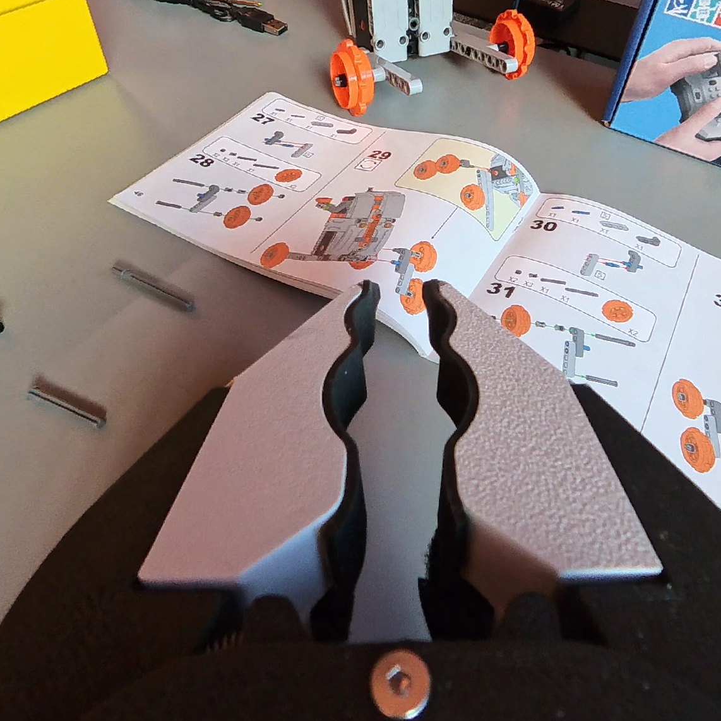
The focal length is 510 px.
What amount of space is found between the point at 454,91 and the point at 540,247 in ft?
0.51

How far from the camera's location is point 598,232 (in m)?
0.23

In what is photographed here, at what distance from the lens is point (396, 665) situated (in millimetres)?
54

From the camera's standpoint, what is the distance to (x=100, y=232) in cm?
25.3

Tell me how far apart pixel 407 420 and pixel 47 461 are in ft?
0.41

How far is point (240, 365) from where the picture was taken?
0.683 ft

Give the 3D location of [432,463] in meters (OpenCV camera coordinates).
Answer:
(0.026, 0.035, 0.182)

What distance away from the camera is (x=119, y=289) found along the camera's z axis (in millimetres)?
233

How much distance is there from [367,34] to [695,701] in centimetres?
36.9

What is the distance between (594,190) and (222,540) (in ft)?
0.87

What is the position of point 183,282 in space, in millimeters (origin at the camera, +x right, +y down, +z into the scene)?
(-78, -36, 234)

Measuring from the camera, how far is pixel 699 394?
188 mm

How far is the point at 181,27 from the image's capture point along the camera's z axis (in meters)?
0.37

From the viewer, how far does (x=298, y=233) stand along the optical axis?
0.24 meters

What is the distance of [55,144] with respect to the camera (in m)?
0.29

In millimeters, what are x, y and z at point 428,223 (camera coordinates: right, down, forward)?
(31, -63, 225)

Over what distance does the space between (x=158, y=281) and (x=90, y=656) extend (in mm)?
196
